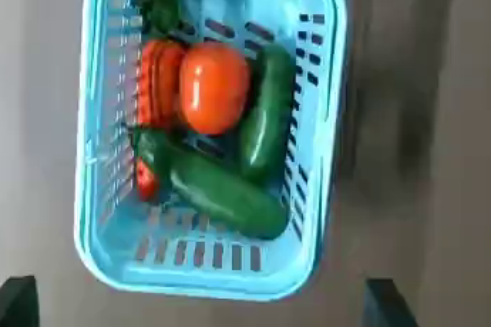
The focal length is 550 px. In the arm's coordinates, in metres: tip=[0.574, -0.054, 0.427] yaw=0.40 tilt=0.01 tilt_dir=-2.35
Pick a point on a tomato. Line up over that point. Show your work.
Tomato: at (212, 88)
Where the gripper would land: (229, 104)
Gap right in the image ~ -0.014 m
Gap up in the image ~ 0.015 m
Image right, in the arm's axes = (cos(yaw), sin(yaw)) = (cos(0.40), sin(0.40)) = (0.921, 0.389)
Image up, in the arm's axes = (-sin(yaw), cos(yaw)) = (-0.389, 0.921)
Move = gap right * image right + gap up * image up = -0.014 * (0.921, 0.389) + 0.015 * (-0.389, 0.921) = (-0.019, 0.008) m
New position = tip + move = (0.574, -0.054) + (-0.019, 0.008) = (0.555, -0.046) m
Length of the move = sqrt((-0.019)**2 + 0.008**2) = 0.021 m
Already lined up (within 0.02 m)? 0.021 >= 0.02, so no
